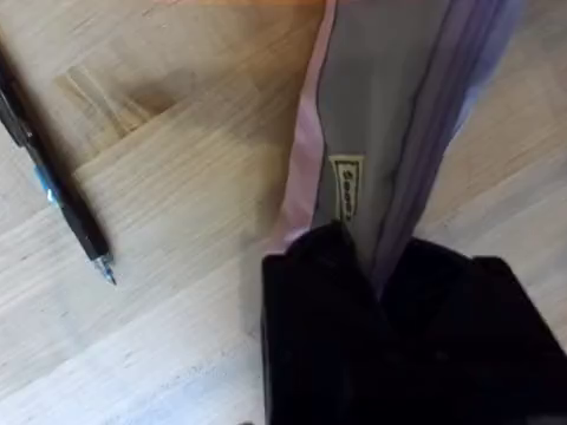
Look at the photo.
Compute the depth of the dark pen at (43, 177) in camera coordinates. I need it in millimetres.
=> Roughly 227 mm from the viewpoint.
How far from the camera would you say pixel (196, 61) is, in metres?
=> It's about 0.235 m away.
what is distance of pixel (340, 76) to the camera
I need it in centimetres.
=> Roughly 21.7 cm.
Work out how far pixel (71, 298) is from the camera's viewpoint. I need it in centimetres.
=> 24.7 cm or so.
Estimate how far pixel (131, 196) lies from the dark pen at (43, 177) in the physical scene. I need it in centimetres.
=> My estimate is 4.8 cm.
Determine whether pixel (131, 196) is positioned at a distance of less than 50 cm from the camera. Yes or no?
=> Yes.
